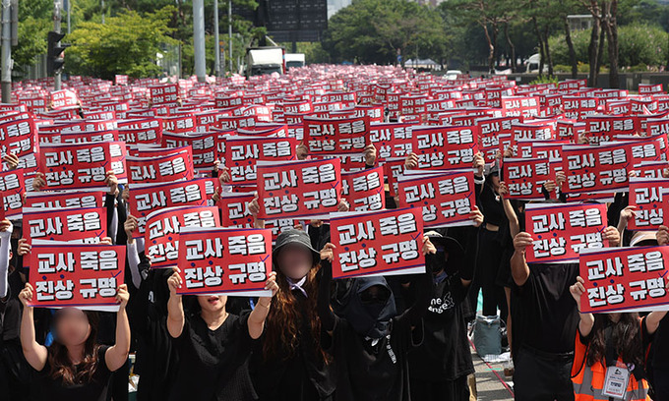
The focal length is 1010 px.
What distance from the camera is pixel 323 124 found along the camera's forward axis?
10.6m

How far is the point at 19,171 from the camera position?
8117 millimetres

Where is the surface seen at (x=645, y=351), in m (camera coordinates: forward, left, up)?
(5.69, -1.76, -0.85)

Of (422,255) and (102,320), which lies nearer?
(422,255)

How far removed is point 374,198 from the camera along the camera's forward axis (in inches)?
292

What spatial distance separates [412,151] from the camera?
9617 millimetres

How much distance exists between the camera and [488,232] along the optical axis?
9.34 meters

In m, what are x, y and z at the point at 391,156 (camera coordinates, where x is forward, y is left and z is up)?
(10.91, -0.61, 0.47)

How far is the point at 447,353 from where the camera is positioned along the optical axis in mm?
6242

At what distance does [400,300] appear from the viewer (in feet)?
21.6

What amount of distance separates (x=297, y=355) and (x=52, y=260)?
1.47m

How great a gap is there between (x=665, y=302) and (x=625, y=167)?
10.8 feet

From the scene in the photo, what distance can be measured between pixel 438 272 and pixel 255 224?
5.23ft

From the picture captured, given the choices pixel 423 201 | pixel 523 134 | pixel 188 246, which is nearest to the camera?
pixel 188 246

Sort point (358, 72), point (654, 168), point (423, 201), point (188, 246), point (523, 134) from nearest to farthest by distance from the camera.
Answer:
1. point (188, 246)
2. point (423, 201)
3. point (654, 168)
4. point (523, 134)
5. point (358, 72)

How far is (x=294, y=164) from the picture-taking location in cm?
735

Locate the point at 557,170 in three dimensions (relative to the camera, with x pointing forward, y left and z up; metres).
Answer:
(8.64, -1.91, 0.26)

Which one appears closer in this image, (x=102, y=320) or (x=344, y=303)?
(x=344, y=303)

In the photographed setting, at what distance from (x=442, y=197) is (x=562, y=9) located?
167 feet

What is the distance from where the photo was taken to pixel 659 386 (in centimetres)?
570

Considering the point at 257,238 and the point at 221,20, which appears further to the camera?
the point at 221,20

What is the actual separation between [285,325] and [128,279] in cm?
197

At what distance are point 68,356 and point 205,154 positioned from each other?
603 centimetres
